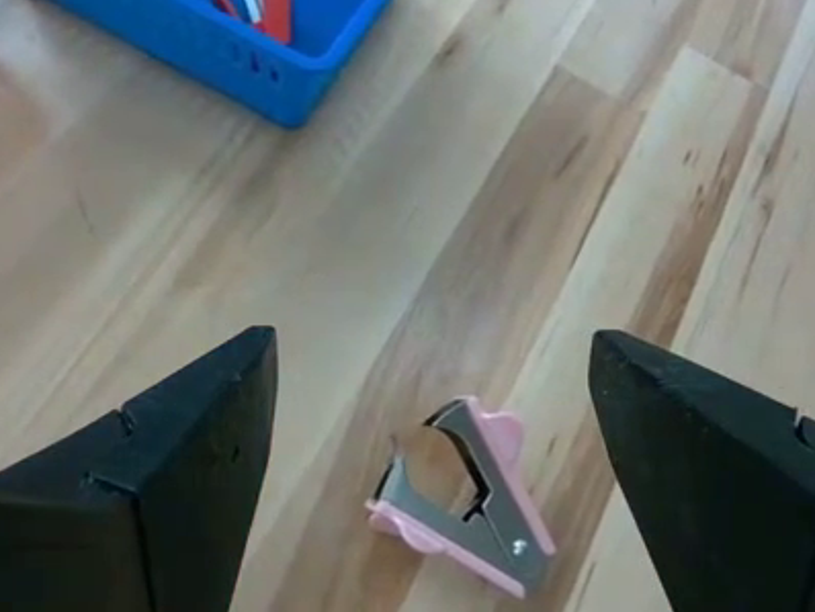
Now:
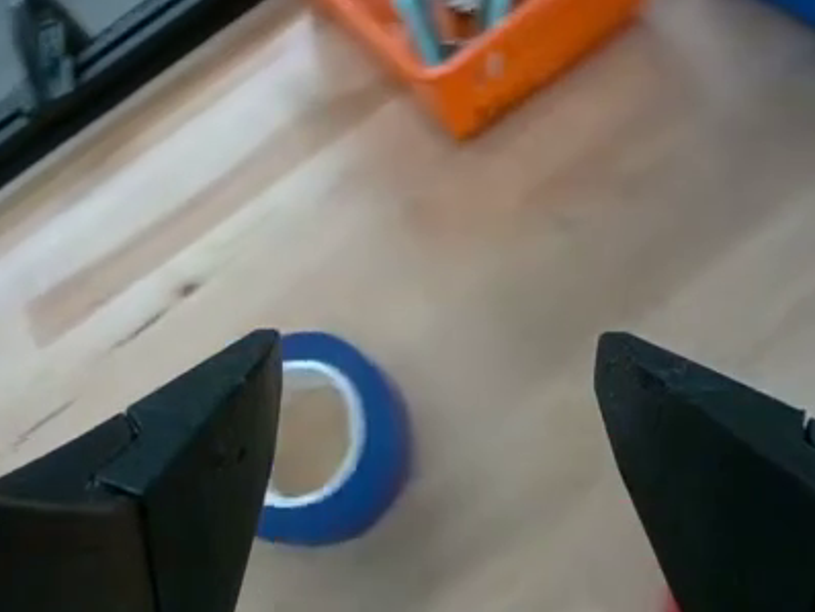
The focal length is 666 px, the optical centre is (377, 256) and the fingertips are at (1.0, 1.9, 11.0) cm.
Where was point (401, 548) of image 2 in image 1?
out of view
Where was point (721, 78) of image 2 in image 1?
[64, 103]
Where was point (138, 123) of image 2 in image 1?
out of view
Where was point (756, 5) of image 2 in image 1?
[87, 26]
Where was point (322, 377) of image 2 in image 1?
out of view
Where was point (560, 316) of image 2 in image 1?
out of view
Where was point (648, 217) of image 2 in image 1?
[0, 260]
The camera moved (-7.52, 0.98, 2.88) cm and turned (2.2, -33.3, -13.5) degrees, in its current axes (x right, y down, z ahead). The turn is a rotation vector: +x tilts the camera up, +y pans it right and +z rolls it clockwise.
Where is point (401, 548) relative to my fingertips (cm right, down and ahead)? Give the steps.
Same point in image 1: out of view, so can't triangulate
Estimated depth ≈ 20.1 cm
Right of the camera = (x - centre x) × depth / focal length = (401 - 377) × 20.1 / 666 = 0.7 cm
Down from the camera = (y - centre y) × depth / focal length = (548 - 256) × 20.1 / 666 = 8.8 cm
From the fingertips = (right, down, depth) - fingertips = (0.7, 8.8, 20.1) - (1.0, 1.9, 11.0) = (-0.3, 6.9, 9.1) cm
Between the fingers? no
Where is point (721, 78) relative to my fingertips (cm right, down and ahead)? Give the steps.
Same point in image 1: (64, 103)
Lens distortion: small
Without the rotation = (64, 103) rotated by (-2.2, 33.3, 13.5) degrees = (507, 121)
Shift in x = 507 - 721 = -214 px
Pixels from centre = 507 - 377 = 130 px
Depth = (focal length × move right - pixels from centre × move ahead) / shift = (666 × (-7.52) - 130 × 2.88) / (-214) = (-5008.32 - 374.4) / (-214) = -5382.72 / (-214) = 25.2 cm
Right of the camera ≈ 13.2 cm
Down from the camera ≈ -6.8 cm
From the fingertips = (right, down, depth) - fingertips = (13.2, -6.8, 25.2) - (1.0, 1.9, 11.0) = (12.2, -8.7, 14.2) cm
Between the fingers? no
